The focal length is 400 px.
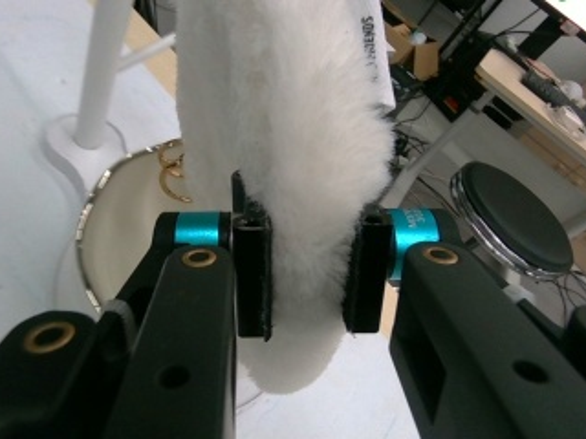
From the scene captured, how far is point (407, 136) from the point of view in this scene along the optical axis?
6.908 feet

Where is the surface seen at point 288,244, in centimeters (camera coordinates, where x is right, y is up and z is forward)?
(-0.1, -0.6, 9.2)

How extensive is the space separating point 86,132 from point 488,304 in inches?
11.64

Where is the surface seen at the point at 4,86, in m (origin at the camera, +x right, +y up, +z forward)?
(-0.234, 0.108, 0.304)

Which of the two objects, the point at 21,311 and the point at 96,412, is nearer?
the point at 96,412

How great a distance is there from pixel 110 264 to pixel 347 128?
0.151 m

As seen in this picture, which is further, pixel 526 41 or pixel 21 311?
pixel 526 41

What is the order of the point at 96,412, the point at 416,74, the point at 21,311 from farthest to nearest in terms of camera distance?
the point at 416,74 > the point at 21,311 > the point at 96,412

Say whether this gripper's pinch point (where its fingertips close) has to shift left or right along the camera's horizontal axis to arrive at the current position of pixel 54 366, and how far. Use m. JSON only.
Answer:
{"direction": "left", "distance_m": 0.032}

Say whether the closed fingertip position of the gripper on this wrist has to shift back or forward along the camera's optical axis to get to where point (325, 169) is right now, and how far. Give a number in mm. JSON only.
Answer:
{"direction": "back", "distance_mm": 24}

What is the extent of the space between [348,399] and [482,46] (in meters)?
2.742

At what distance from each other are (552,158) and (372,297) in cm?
188.4

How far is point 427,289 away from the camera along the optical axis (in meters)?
0.068

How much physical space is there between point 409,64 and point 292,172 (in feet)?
8.225

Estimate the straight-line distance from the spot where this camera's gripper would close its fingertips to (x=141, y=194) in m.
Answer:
0.132

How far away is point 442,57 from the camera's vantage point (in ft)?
8.647

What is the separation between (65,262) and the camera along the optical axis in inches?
9.17

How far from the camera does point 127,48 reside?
0.413m

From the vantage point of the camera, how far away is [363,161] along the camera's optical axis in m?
0.091

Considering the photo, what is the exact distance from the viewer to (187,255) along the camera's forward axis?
0.247 feet

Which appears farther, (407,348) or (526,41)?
(526,41)

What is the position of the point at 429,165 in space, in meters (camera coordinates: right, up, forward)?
(0.698, 0.279, 2.103)

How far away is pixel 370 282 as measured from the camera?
92mm

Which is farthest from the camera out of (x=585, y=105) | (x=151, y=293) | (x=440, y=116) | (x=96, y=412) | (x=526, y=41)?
(x=440, y=116)

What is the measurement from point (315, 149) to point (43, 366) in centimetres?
6.4

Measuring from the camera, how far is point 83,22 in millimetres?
402

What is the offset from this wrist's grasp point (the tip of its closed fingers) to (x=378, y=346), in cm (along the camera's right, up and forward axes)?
(6.9, -9.8, 22.0)
